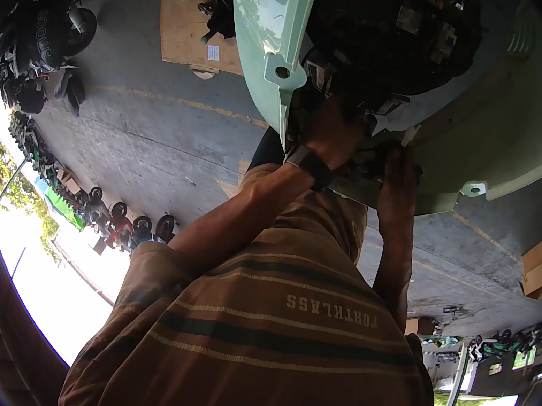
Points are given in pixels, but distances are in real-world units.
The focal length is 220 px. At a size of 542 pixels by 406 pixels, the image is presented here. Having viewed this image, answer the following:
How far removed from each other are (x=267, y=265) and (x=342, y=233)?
0.862ft

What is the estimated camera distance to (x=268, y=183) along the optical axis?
9.35 inches

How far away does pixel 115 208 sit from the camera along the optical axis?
178.58 inches

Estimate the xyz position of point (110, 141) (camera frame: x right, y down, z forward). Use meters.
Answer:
(-2.380, -0.908, 2.429)

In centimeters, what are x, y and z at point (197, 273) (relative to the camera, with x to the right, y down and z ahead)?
(-8.3, 7.9, 22.4)

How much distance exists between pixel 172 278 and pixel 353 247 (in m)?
0.37

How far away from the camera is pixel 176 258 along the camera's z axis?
232 mm

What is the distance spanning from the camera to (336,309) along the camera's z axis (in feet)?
0.64

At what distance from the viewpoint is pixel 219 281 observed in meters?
0.19

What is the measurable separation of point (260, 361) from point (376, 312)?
156 mm

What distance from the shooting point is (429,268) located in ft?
5.95

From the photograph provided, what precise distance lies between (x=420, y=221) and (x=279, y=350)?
1758 millimetres

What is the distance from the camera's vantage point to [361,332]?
180 mm

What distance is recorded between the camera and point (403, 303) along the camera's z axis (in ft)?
0.91

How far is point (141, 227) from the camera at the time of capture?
447.4 cm

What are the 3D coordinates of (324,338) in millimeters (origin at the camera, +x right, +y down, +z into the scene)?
(49, 123, 162)

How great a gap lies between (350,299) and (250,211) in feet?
0.50
